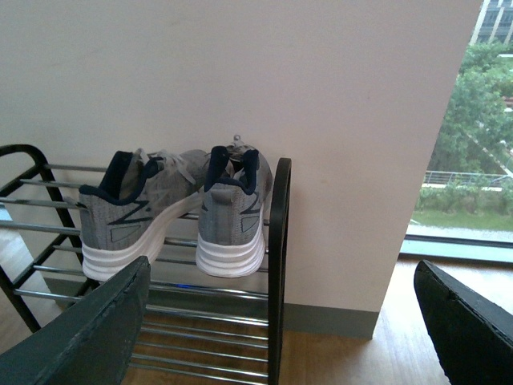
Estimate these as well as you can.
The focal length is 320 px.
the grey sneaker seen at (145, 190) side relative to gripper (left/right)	left
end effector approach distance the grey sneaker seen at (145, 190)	241 mm
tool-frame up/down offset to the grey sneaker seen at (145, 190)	106 mm down
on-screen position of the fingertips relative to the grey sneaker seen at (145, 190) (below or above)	below
